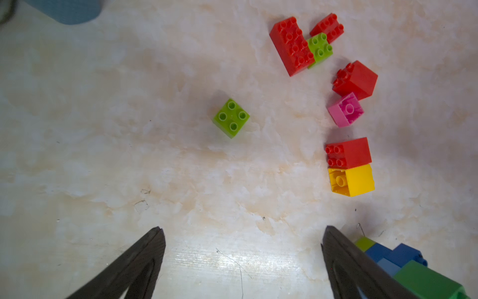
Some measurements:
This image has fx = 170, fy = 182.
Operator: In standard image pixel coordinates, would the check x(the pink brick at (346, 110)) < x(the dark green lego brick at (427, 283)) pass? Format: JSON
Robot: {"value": "yes"}
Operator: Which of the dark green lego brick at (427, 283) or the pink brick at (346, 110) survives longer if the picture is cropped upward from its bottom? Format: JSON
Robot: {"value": "the pink brick"}
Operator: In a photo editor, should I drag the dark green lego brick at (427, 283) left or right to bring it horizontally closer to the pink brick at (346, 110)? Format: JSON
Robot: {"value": "left"}
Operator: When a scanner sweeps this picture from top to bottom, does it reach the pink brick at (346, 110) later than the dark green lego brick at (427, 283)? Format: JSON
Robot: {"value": "no"}
